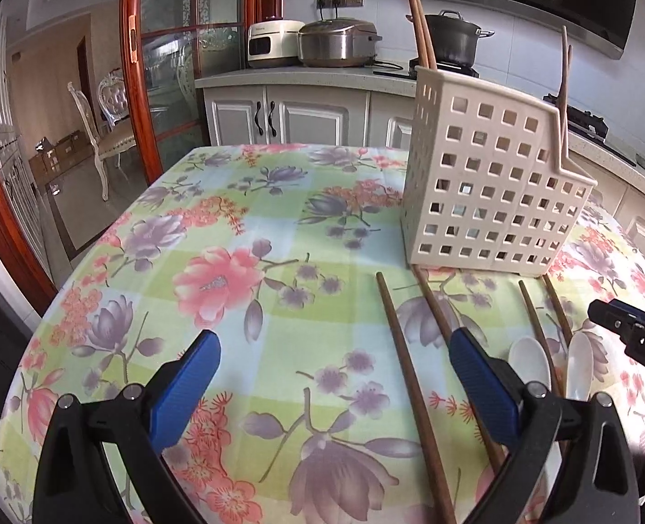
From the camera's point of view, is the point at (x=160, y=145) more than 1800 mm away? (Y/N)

N

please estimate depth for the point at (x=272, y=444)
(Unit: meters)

0.125 m.

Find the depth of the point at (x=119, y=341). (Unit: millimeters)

Close to 165 mm.

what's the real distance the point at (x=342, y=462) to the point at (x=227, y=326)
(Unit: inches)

About 4.5 in, straight-line.

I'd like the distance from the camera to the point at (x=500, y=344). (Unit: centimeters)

16.2 cm.

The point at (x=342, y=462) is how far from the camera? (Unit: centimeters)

11.7 cm from the camera.

